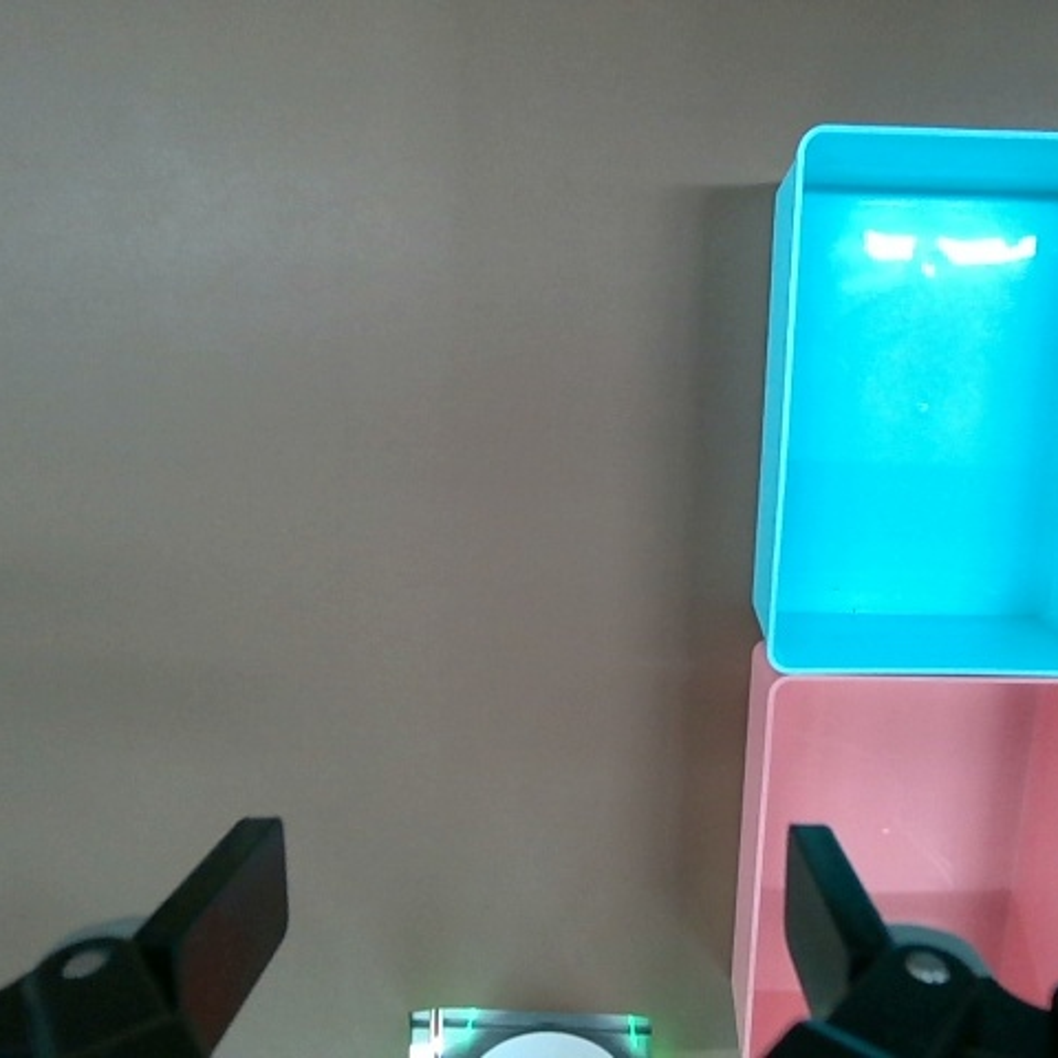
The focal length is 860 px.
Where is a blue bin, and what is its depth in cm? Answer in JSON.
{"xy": [988, 292], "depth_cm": 58.1}
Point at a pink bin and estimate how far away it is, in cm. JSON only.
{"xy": [970, 794], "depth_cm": 65.3}
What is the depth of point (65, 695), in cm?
62.9
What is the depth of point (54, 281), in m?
0.57
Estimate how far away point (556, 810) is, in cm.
65.2
